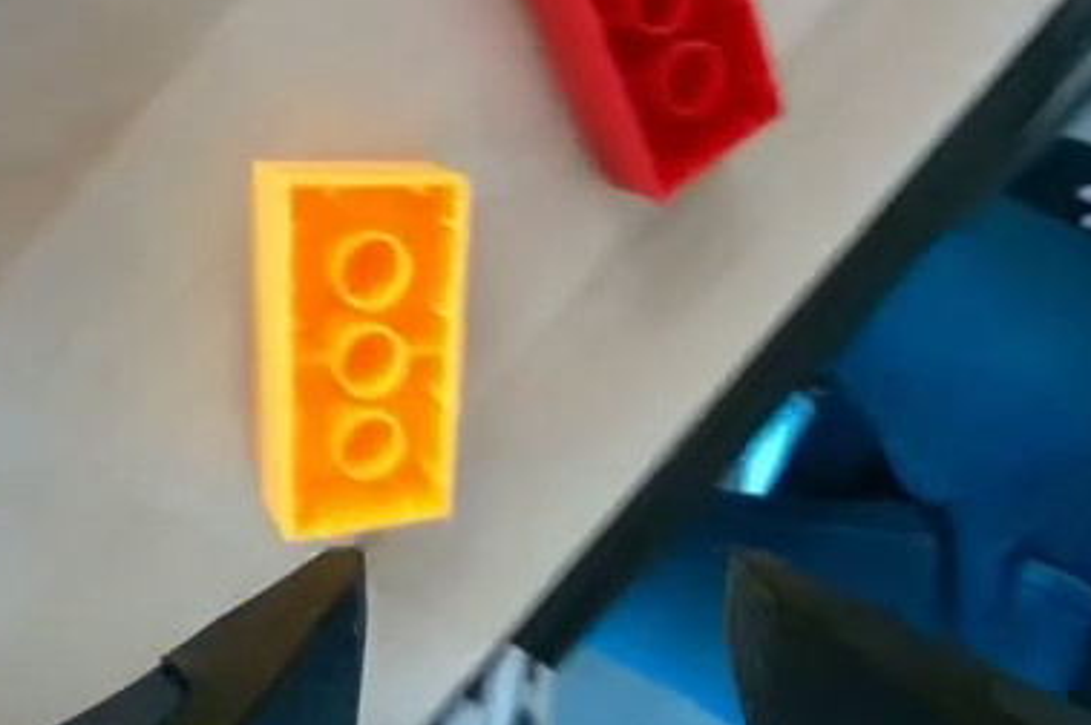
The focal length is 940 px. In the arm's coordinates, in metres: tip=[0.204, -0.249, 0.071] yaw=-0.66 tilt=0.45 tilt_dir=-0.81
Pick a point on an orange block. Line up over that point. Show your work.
Orange block: pixel (364, 386)
Going straight down, the gripper lands at: (365, 400)
Gap right in the picture ≈ 0.000 m
Gap up in the picture ≈ 0.002 m
Picture right, in the arm's axes = (cos(yaw), sin(yaw)) = (cos(-0.66), sin(-0.66)) = (0.790, -0.613)
Picture up, in the arm's axes = (-sin(yaw), cos(yaw)) = (0.613, 0.790)
Move = gap right × picture right + gap up × picture up = 0.000 × (0.790, -0.613) + 0.002 × (0.613, 0.790) = (0.001, 0.002) m
Goal = tip + move = (0.204, -0.249) + (0.001, 0.002) = (0.205, -0.247) m
Distance to move = √(0.001² + 0.002²) = 0.002 m
Lined up before moving (within 0.02 m)? 0.002 < 0.02, so yes
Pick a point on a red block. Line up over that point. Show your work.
Red block: pixel (643, 38)
Going straight down, the gripper lands at: (365, 400)
Gap right in the picture ≈ 0.057 m
Gap up in the picture ≈ 0.059 m
Picture right, in the arm's axes = (cos(yaw), sin(yaw)) = (cos(-0.66), sin(-0.66)) = (0.790, -0.613)
Picture up, in the arm's axes = (-sin(yaw), cos(yaw)) = (0.613, 0.790)
Move = gap right × picture right + gap up × picture up = 0.057 × (0.790, -0.613) + 0.059 × (0.613, 0.790) = (0.081, 0.012) m
Goal = tip + move = (0.204, -0.249) + (0.081, 0.012) = (0.285, -0.237) m
Distance to move = √(0.081² + 0.012²) = 0.082 m
Lined up before moving (within 0.02 m)? 0.082 ≥ 0.02, so no
